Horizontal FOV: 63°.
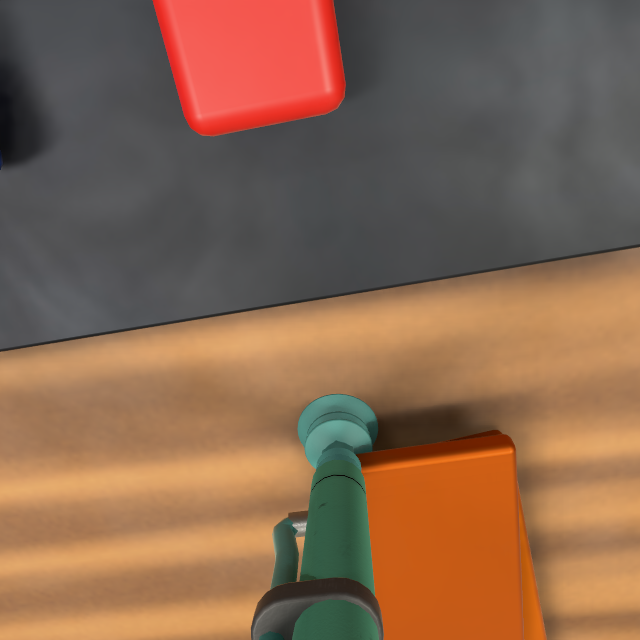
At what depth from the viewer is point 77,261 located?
0.561 ft

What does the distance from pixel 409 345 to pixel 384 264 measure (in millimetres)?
40

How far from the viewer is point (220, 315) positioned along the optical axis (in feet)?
0.588

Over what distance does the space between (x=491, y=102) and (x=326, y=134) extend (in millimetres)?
48

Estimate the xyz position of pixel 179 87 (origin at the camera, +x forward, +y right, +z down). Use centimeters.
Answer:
(12.7, -3.4, -5.7)

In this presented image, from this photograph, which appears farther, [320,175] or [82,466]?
[82,466]

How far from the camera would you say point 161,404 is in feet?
0.685

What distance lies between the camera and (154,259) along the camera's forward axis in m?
0.170

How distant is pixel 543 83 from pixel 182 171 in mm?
108

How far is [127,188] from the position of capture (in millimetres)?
161

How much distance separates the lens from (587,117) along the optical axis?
0.150 m

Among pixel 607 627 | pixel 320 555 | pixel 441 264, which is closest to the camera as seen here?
pixel 320 555

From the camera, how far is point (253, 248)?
0.552ft

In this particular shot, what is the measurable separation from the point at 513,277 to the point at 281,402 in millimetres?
100

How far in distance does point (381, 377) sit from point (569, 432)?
0.082m

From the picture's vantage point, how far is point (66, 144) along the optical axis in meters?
0.155

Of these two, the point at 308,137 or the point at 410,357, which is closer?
the point at 308,137

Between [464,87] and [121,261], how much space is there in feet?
0.390

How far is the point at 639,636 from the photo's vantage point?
0.263 meters

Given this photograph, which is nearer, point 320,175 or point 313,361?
point 320,175

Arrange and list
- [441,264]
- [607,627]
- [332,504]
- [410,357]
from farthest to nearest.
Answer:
[607,627] → [410,357] → [441,264] → [332,504]

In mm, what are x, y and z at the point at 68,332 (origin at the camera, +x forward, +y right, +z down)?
(182, -89, 4)

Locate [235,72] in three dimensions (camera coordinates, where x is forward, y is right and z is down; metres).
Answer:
(0.123, -0.020, -0.059)
